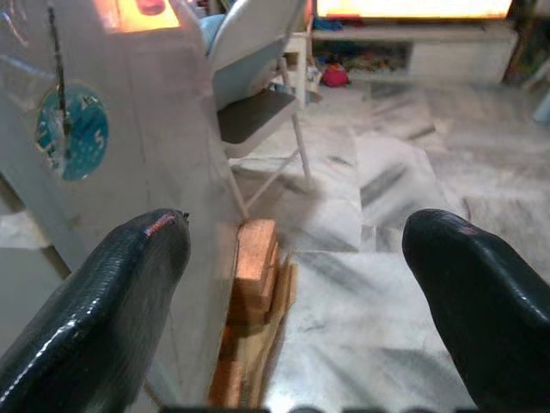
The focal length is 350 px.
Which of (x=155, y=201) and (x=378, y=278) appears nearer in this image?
(x=155, y=201)

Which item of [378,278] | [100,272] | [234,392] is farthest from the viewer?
[378,278]

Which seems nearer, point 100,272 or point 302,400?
point 100,272

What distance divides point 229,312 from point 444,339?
2.876 feet

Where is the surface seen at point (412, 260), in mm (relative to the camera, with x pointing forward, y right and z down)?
(99, 39, 16)

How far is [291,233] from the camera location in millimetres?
1204

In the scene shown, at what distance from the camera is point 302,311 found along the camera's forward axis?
38.11 inches

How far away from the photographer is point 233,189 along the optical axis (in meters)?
0.903

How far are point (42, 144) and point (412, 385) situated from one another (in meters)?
0.875

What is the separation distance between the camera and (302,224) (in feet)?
4.047

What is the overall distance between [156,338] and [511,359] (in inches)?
2.81

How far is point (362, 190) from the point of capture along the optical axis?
137.6cm

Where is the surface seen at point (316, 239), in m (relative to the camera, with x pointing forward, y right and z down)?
(1.179, 0.135, 0.113)

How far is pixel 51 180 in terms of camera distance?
25.2cm

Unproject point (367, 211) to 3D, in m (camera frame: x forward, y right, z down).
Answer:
(1.279, 0.333, 0.019)

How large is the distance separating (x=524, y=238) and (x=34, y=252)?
52.72 inches

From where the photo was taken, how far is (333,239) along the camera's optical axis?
1.176 metres

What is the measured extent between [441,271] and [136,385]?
7.2 centimetres

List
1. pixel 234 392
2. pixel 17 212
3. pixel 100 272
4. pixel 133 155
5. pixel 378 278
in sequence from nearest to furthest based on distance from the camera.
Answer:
pixel 100 272
pixel 17 212
pixel 133 155
pixel 234 392
pixel 378 278

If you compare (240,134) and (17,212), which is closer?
(17,212)

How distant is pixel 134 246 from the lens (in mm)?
70

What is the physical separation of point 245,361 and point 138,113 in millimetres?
666

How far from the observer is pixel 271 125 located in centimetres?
101.4
